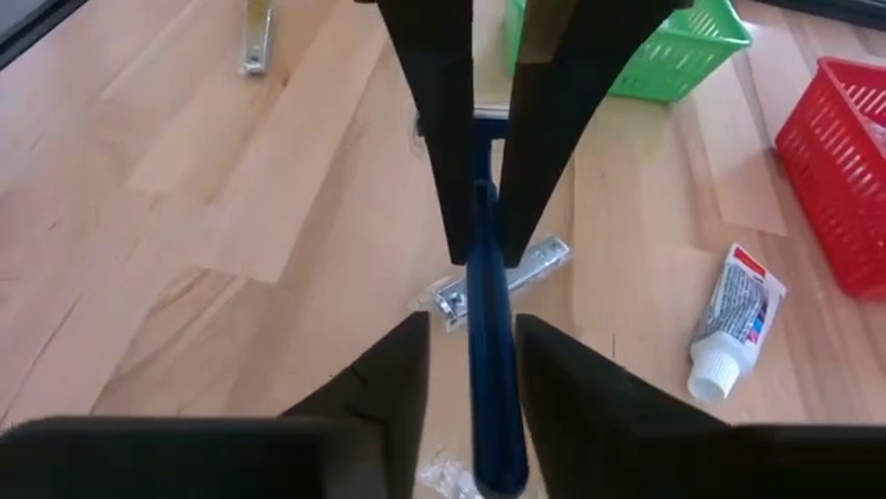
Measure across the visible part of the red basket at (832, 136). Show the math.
True span ≈ 12.8 cm
Opposite edges: (830, 58), (830, 264)
Apparent span = 264 - 58 = 206 px
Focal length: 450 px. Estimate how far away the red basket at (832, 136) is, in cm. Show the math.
Depth = focal length × true span / apparent span = 450 × 12.8 / 206 = 28.0 cm
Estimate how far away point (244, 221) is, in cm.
21.9
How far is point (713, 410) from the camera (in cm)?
20.0
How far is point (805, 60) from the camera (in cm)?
39.0
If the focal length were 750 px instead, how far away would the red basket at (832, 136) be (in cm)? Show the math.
Depth = focal length × true span / apparent span = 750 × 12.8 / 206 = 46.6 cm
